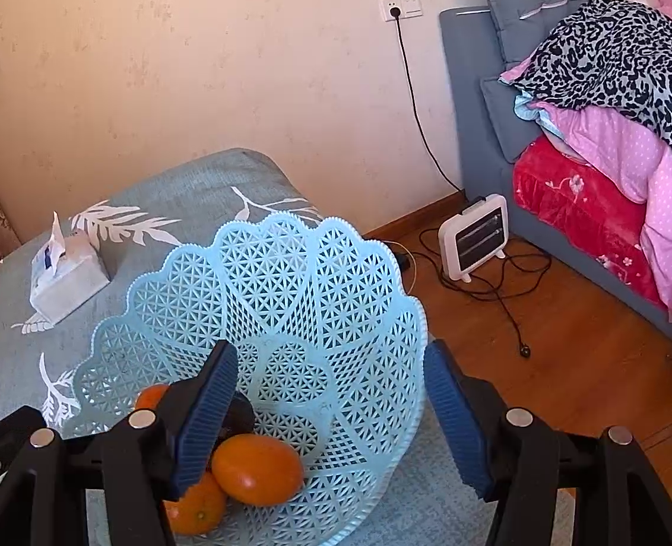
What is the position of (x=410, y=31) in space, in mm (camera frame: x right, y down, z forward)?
(282, -884, 1114)

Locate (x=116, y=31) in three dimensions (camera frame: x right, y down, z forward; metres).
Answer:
(-0.646, -0.706, 0.754)

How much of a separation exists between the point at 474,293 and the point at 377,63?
880mm

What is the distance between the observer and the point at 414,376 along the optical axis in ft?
0.456

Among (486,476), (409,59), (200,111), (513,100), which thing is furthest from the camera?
(409,59)

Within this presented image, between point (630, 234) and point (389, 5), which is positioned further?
point (389, 5)

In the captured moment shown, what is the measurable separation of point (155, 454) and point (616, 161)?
1.185m

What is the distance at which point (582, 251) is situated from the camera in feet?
3.406

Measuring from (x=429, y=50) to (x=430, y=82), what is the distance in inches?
5.26

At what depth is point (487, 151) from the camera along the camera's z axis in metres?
1.286

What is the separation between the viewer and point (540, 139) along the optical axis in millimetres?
1093

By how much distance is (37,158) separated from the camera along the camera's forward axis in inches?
32.41

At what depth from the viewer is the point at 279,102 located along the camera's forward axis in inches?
42.65

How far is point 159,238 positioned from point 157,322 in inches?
7.60

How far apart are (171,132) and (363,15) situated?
756 mm

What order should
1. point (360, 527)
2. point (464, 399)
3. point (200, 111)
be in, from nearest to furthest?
point (464, 399) < point (360, 527) < point (200, 111)

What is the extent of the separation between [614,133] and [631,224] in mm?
268

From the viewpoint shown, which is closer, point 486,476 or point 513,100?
point 486,476

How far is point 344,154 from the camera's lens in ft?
4.168

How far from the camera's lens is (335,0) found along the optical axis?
96.4 cm

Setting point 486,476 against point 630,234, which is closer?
point 486,476

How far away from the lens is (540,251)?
4.112ft

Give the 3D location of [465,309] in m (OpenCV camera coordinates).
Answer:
(0.433, 0.124, 1.163)
